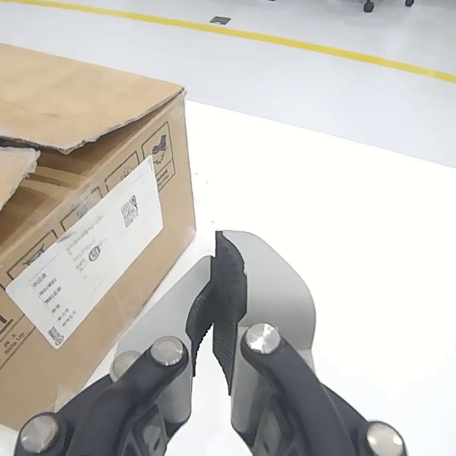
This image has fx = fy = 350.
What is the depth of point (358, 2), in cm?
233.5
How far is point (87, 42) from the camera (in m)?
2.019
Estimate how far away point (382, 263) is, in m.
0.355
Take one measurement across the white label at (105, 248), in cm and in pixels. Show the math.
True span ~ 12.5 cm
Opposite edges: (29, 319), (159, 200)
Span in pixels = sqrt((159 - 29)**2 + (319 - 200)**2) = 176 px
